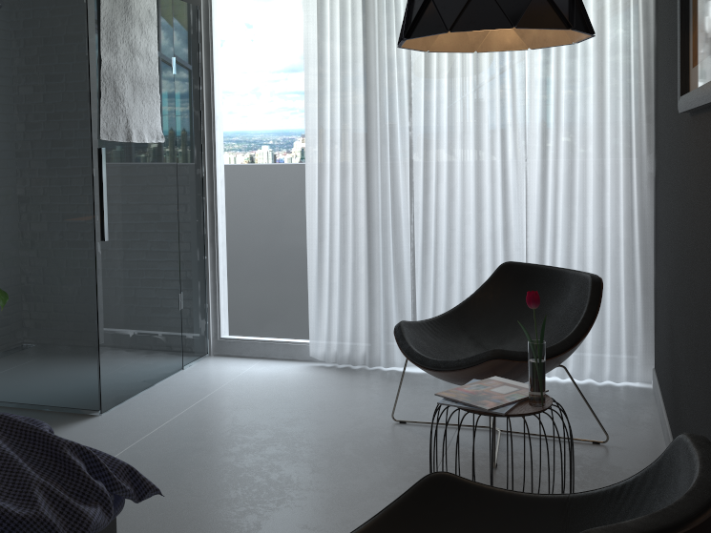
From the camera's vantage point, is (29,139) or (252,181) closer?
(29,139)

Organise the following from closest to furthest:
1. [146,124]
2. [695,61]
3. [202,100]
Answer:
1. [695,61]
2. [146,124]
3. [202,100]

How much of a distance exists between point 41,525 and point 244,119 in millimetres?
3511

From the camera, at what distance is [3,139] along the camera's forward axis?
13.0 ft

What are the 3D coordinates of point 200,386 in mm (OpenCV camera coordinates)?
(-819, 633, 4487)

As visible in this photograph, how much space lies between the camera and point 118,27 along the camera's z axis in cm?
400

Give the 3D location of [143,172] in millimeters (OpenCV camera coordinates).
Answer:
(-1100, -489, 4308)

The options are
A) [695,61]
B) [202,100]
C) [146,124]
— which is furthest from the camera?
[202,100]

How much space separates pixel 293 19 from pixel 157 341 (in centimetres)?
198

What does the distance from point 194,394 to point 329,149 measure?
1534 mm

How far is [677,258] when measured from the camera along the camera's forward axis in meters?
3.15

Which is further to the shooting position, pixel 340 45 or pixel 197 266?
pixel 197 266

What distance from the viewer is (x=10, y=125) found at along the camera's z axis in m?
3.95

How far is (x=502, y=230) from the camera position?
178 inches

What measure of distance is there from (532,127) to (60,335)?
2.59 meters

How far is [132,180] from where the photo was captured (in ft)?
13.8

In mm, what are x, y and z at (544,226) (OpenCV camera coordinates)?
(976, -211, 4415)

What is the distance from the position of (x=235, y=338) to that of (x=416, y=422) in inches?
63.7

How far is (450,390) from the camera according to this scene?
2810 millimetres

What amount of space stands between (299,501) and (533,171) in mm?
2225

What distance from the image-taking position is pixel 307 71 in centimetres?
467

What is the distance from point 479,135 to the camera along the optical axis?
444 centimetres

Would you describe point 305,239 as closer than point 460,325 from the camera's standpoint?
No
